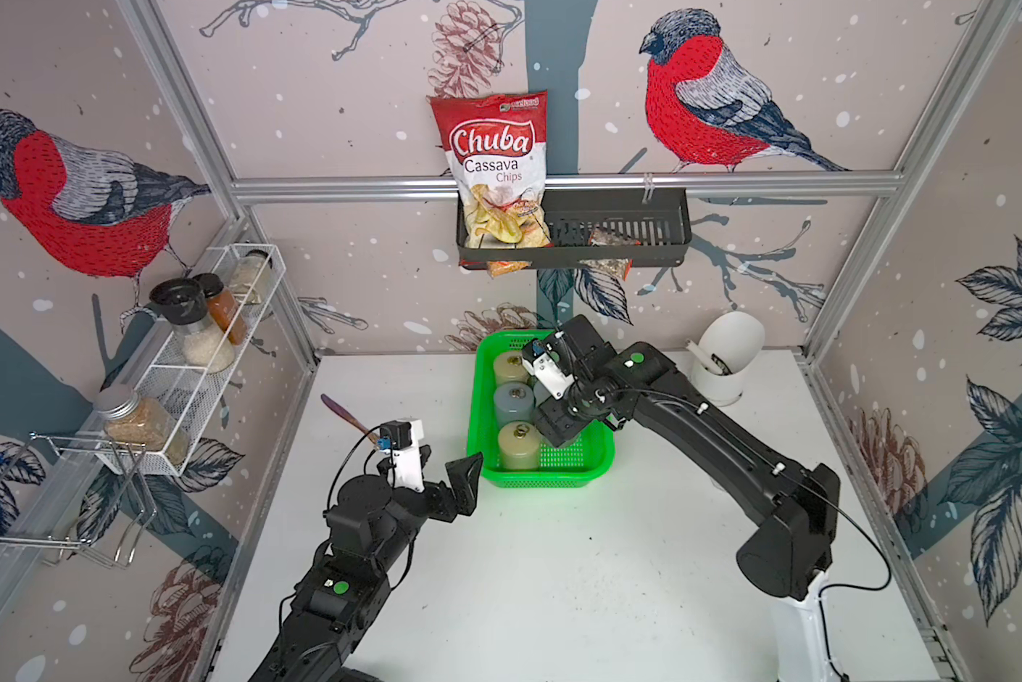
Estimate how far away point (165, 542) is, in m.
0.803
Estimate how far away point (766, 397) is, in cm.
114.8
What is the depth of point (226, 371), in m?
0.777
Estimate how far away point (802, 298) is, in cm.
120.2
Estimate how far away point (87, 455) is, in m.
0.623
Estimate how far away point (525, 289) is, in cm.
116.3
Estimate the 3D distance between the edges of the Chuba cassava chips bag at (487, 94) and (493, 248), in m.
0.232
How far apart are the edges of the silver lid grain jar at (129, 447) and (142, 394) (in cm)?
6.4
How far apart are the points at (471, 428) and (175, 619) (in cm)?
54.8
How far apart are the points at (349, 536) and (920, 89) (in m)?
1.084
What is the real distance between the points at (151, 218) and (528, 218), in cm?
57.6
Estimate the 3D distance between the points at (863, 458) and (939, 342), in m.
0.295
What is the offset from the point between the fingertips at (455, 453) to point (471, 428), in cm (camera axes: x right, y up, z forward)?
-0.3, 2.2, 21.8
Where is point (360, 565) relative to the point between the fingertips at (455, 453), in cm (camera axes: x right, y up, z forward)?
-7.7, -10.4, -18.1
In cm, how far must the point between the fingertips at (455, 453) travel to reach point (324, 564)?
23.3
